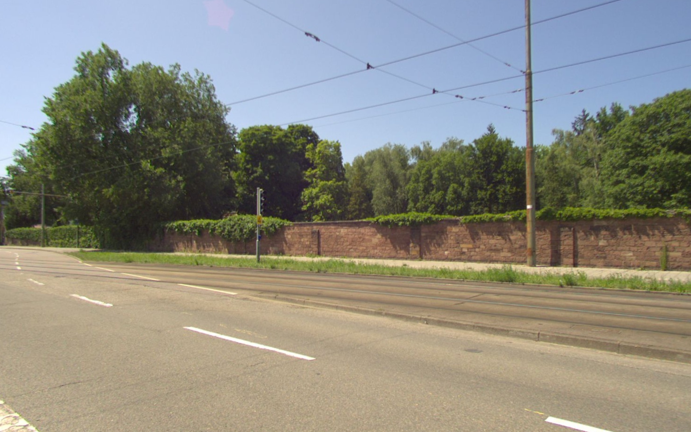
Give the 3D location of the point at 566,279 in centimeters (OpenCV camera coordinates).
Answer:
(635, 180, 1363)

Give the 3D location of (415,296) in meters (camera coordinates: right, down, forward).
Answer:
(1.70, 1.92, 11.35)

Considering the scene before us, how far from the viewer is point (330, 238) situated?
1052 inches

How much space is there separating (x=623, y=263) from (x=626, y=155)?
1584 inches

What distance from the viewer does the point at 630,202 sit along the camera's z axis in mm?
50407

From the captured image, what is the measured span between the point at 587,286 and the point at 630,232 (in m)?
6.11

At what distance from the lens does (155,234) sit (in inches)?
1563

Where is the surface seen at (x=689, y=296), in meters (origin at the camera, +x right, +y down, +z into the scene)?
(8.02, 1.83, 11.09)

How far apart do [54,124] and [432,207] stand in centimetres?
4875

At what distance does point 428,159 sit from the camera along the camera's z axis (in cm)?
7951

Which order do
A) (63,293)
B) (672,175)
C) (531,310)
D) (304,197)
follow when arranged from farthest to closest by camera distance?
(304,197)
(672,175)
(63,293)
(531,310)

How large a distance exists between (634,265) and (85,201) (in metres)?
44.0

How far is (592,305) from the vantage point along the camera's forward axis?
9.87 meters

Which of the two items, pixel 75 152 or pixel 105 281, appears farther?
pixel 75 152

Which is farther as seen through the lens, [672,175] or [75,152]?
[672,175]

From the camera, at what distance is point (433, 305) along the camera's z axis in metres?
9.84

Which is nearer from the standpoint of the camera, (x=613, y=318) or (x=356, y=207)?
(x=613, y=318)

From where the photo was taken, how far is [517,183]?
68.0 meters

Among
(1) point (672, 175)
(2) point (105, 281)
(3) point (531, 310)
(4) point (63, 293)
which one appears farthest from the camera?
(1) point (672, 175)

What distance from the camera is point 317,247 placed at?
1072 inches

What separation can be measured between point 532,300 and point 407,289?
344 cm

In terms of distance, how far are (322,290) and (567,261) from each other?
10.8 meters

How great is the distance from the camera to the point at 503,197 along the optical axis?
6707 centimetres
